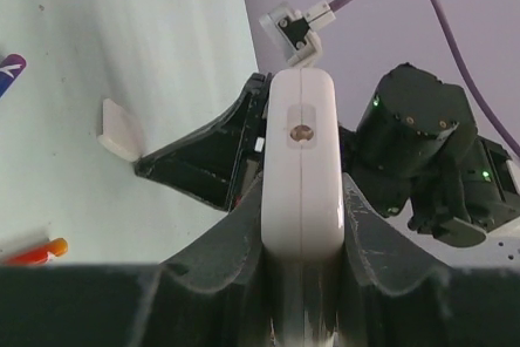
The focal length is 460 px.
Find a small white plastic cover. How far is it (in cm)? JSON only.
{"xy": [302, 188], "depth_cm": 10.0}
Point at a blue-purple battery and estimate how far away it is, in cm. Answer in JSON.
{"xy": [11, 66], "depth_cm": 24.2}
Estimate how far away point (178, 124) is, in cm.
44.4
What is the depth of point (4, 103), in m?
0.240
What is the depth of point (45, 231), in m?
0.252
